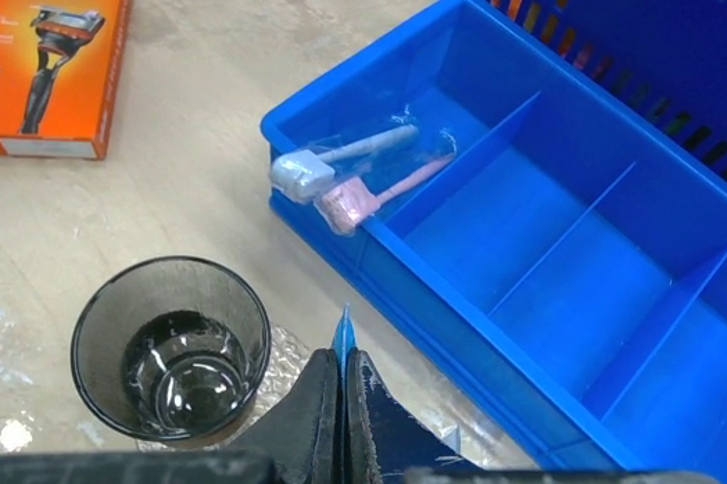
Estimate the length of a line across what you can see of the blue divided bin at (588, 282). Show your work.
Physical size ≈ 20.6 cm
Edge pixels: (473, 399), (670, 143)
Size in the image = √((670 − 473)² + (399 − 143)²) = 323 px
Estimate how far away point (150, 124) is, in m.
0.410
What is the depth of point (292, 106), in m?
0.326
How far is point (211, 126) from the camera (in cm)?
41.5
